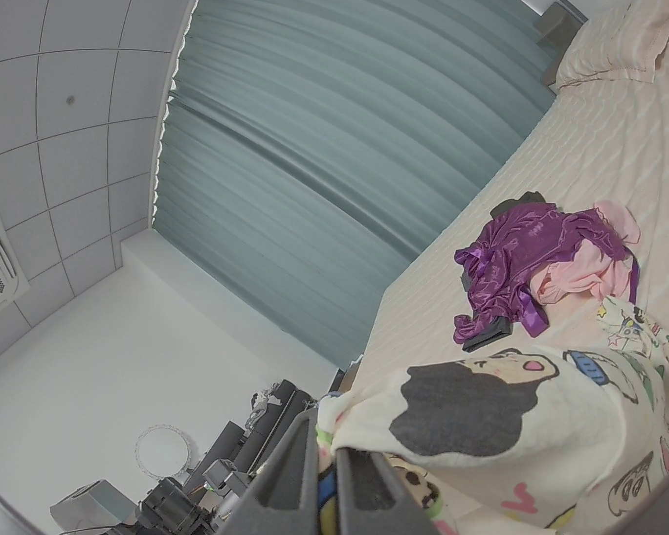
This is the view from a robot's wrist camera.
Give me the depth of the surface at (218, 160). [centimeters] 195 centimeters.
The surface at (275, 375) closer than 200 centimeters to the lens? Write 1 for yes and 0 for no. 0
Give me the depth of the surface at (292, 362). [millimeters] 2510 millimeters.
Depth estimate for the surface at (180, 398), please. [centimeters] 199 centimeters.
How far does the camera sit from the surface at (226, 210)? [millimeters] 2188 millimeters.
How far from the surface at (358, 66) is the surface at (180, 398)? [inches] 120 inches.
